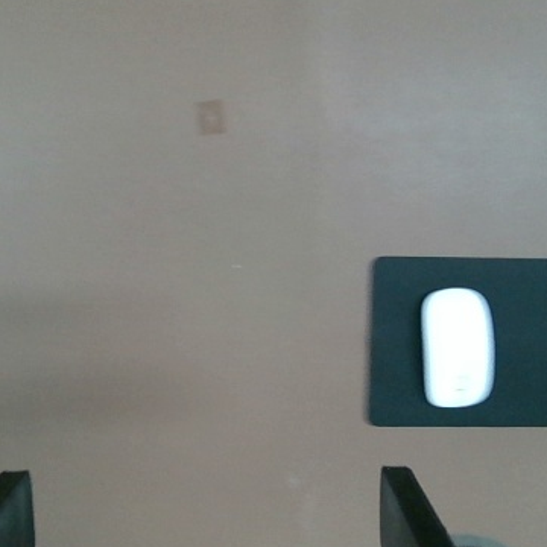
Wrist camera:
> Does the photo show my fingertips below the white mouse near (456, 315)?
yes
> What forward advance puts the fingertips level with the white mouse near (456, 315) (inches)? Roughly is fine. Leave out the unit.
15
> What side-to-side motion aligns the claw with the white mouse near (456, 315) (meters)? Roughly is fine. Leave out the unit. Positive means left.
-0.20
